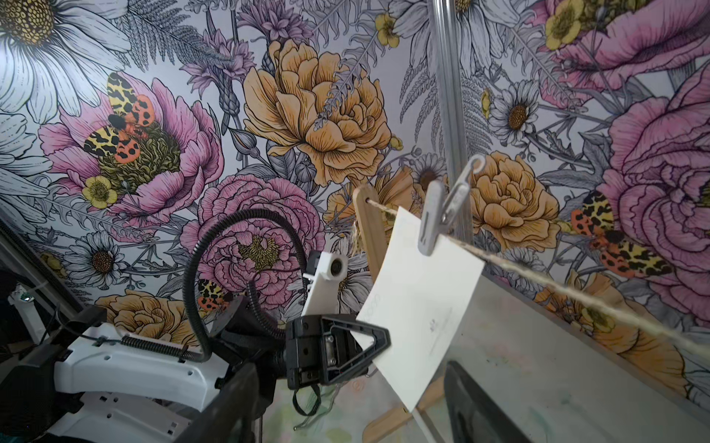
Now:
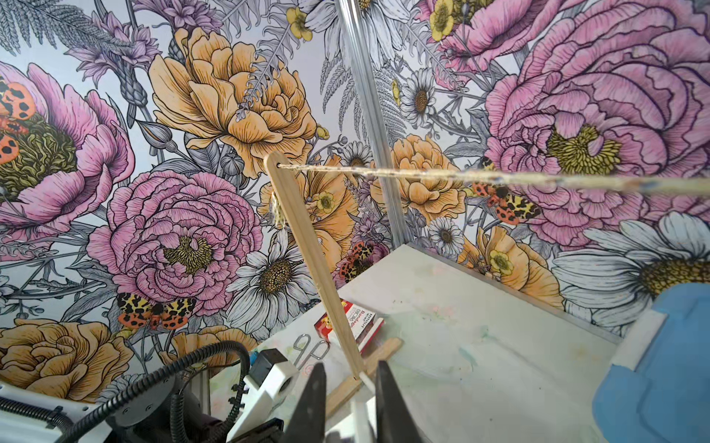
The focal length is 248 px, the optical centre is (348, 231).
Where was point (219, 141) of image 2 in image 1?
[296, 149]
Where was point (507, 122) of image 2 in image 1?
[639, 155]
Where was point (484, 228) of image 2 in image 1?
[580, 271]
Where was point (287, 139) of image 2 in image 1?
[359, 149]
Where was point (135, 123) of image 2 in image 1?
[228, 130]
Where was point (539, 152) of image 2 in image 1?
[686, 198]
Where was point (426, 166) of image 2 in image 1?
[511, 189]
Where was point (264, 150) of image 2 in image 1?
[337, 159]
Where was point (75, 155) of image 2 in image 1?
[179, 158]
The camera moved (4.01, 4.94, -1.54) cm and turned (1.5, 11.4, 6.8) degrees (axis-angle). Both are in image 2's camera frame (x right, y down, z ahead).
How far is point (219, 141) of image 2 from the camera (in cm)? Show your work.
Match in image 1: (296, 149)
Lens distortion: small
Corrected for the turn = (296, 149) rotated by (-1.5, -11.4, -6.8) degrees = (232, 161)
Disparity in y = 161 - 141 = 20 px
Pixels from centre = 161 - 231 = -70 px
Depth = (focal length * move down - pixels from centre * move ahead) / disparity = (248 * 4.94 - (-70) * (-1.54)) / 20 = (1225.12 - 107.8) / 20 = 1117.32 / 20 = 55.9 cm
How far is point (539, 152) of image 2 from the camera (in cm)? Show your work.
Match in image 1: (686, 198)
Lens distortion: small
Corrected for the turn = (686, 198) rotated by (-1.5, -11.4, -6.8) degrees = (569, 181)
Disparity in x = 569 - 539 = 30 px
Pixels from centre = 569 - 348 = 221 px
Depth = (focal length * move right - pixels from centre * move ahead) / disparity = (248 * 4.01 - 221 * (-1.54)) / 30 = (994.48 - (-340.34)) / 30 = 1334.82 / 30 = 44.5 cm
